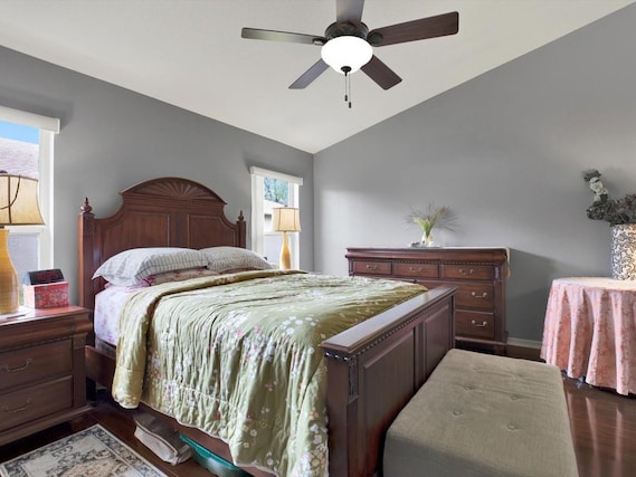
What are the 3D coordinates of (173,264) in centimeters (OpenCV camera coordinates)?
(-108, 19, 255)

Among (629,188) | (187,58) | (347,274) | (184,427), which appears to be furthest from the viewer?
(347,274)

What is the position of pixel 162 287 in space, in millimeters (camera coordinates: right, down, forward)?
(-973, 307, 2134)

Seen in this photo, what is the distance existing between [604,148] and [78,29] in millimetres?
4497

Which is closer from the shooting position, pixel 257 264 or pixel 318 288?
pixel 318 288

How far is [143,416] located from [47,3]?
8.23 feet

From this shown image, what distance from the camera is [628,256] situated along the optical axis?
9.92 ft

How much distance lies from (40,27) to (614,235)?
4717mm

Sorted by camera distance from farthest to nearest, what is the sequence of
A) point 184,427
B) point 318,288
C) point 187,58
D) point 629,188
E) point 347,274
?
point 347,274
point 629,188
point 187,58
point 318,288
point 184,427

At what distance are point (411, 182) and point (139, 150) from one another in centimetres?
309

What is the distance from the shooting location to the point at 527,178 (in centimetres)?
371

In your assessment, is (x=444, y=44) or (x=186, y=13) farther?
(x=444, y=44)

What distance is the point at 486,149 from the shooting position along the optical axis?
392cm

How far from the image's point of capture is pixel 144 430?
193 centimetres

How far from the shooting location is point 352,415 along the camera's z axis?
44.4 inches

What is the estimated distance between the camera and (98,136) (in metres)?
2.77

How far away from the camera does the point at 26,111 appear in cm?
237

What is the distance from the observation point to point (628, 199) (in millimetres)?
3066

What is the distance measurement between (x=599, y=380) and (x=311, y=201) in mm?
3781

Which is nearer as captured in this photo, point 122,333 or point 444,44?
point 122,333

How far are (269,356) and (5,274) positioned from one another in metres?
1.78

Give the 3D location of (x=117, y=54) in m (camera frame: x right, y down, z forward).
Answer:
(-1.49, -1.37, 2.54)

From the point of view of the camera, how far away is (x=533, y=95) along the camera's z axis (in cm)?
366
